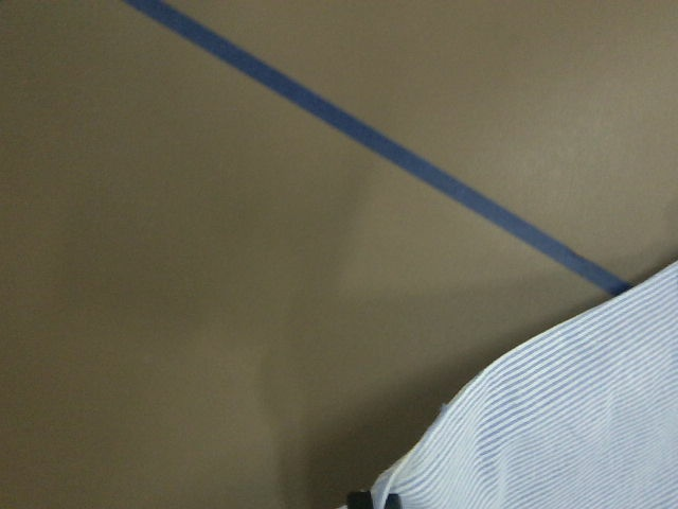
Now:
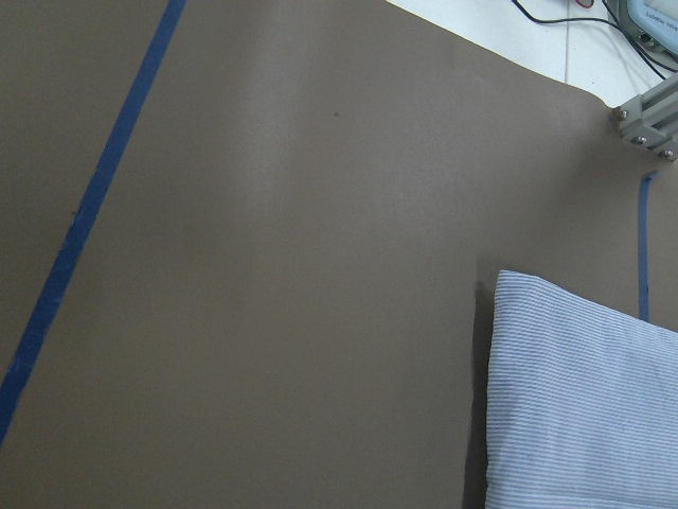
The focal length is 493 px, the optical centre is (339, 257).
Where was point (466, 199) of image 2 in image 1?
out of view
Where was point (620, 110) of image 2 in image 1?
out of view
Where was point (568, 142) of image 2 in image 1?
out of view
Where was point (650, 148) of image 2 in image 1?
out of view
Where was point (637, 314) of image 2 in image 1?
out of view
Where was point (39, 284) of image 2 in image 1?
out of view
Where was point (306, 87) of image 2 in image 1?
out of view
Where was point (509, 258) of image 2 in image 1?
out of view
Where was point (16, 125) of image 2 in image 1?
out of view
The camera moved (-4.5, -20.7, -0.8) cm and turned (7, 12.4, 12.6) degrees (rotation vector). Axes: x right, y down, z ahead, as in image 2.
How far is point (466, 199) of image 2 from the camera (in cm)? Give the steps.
Match in image 1: out of view, so can't triangulate
Depth ≈ 35.6 cm
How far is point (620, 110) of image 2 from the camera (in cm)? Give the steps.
Match in image 1: out of view, so can't triangulate
Depth ≈ 43.0 cm
